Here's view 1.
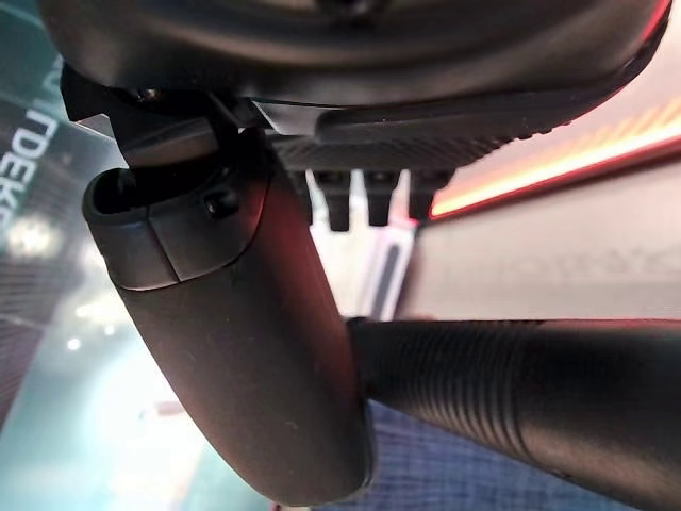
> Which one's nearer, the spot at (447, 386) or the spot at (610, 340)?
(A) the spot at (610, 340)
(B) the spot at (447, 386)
A
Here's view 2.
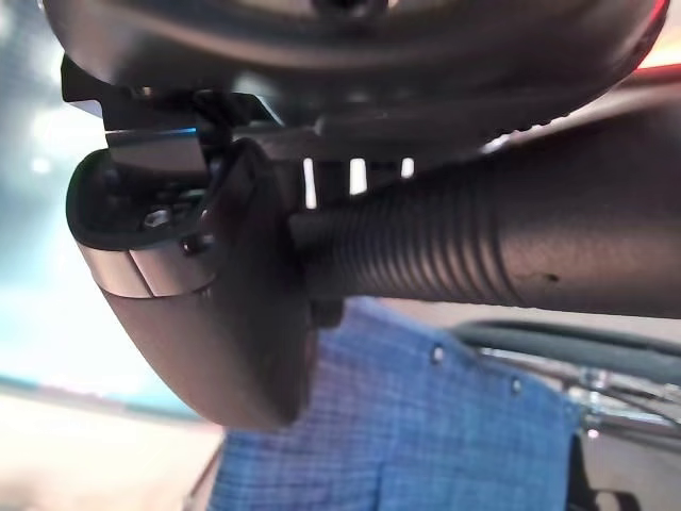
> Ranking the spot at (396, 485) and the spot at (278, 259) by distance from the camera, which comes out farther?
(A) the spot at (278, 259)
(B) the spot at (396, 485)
B
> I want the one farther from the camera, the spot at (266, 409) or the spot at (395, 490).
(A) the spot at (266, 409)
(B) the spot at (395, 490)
B
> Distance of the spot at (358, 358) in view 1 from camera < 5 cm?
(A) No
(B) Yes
A
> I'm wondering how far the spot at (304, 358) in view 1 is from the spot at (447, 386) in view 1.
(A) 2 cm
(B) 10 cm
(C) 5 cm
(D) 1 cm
C
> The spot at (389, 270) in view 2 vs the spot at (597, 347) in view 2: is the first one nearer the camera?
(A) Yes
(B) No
A
